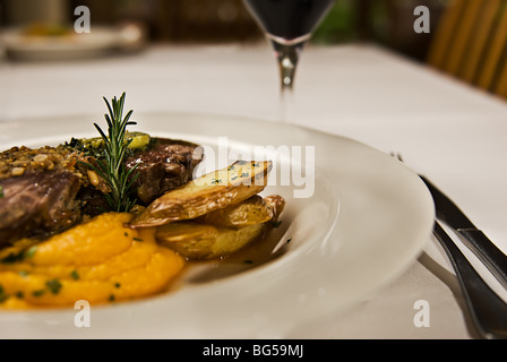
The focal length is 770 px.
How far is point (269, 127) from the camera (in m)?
0.485
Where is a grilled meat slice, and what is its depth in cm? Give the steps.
Pixel: (163, 167)
Opposite edges: (134, 186), (197, 146)
Span in the image = √((197 − 134)² + (186 − 146)²) = 75 px
Physical span ≈ 3.9 cm
Depth = focal length × physical span ÷ span in the image = 770 × 3.9 ÷ 75 = 40.0 cm
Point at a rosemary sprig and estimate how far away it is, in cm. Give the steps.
Pixel: (115, 157)
Opposite edges: (113, 97), (118, 212)
Span in the image = √((118 − 113)² + (212 − 97)²) = 115 px
Physical span ≈ 5.8 cm
Depth = focal length × physical span ÷ span in the image = 770 × 5.8 ÷ 115 = 38.8 cm
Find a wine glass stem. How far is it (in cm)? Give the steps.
Pixel: (288, 75)
Opposite edges: (286, 121), (288, 44)
Span in the image = √((288 − 286)² + (121 − 44)²) = 77 px
Physical span ≈ 5.4 cm
Depth = focal length × physical span ÷ span in the image = 770 × 5.4 ÷ 77 = 54.0 cm
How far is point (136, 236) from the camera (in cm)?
36.7
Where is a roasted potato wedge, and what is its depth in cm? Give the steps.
Pixel: (206, 194)
Opposite edges: (130, 224), (272, 166)
Span in the image = √((272 − 130)² + (224 − 166)²) = 153 px
Physical span ≈ 7.5 cm
Depth = focal length × physical span ÷ span in the image = 770 × 7.5 ÷ 153 = 37.7 cm
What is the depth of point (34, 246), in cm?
34.5
